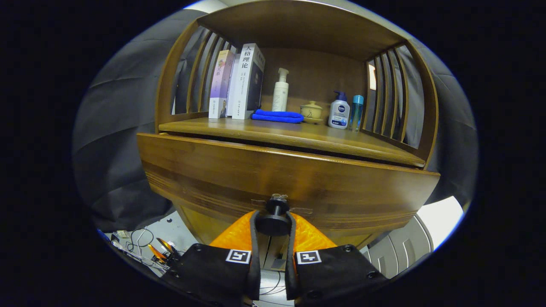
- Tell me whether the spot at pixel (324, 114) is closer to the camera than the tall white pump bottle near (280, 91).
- no
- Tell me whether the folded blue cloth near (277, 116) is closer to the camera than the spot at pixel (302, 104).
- yes
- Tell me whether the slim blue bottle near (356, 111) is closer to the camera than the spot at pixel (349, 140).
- no
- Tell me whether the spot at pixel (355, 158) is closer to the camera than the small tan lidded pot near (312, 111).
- yes
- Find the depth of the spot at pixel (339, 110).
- That's 37.8 cm.
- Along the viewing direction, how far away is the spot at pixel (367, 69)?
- It's 34.4 cm away.
